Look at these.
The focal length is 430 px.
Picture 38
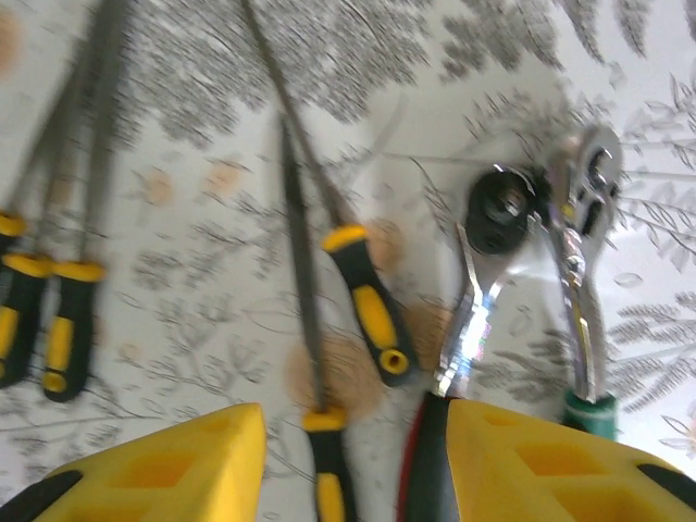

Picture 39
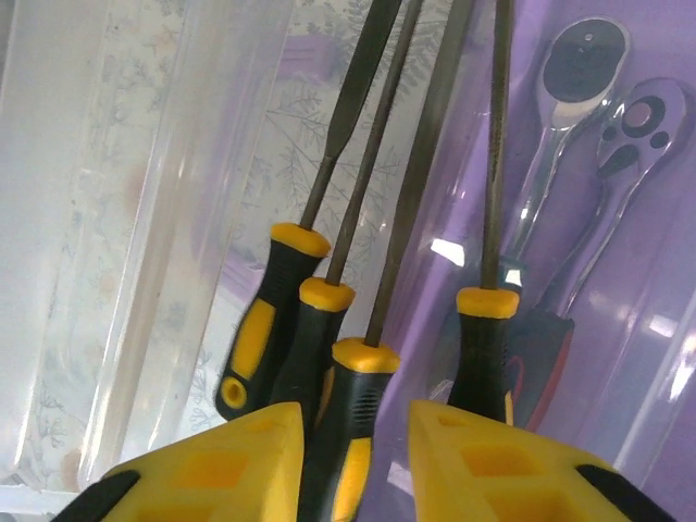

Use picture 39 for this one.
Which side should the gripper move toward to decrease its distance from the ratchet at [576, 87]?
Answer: right
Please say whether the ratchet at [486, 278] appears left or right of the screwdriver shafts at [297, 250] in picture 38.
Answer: right
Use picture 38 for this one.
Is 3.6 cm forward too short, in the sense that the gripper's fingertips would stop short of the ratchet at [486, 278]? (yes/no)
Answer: yes
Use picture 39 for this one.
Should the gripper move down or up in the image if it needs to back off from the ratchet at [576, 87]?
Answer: down
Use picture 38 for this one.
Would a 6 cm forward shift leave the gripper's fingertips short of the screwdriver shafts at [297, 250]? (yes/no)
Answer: yes
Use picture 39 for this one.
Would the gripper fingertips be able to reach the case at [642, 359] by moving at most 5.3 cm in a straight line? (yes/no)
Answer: no
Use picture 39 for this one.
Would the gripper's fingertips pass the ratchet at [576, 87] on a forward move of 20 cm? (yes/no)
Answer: yes
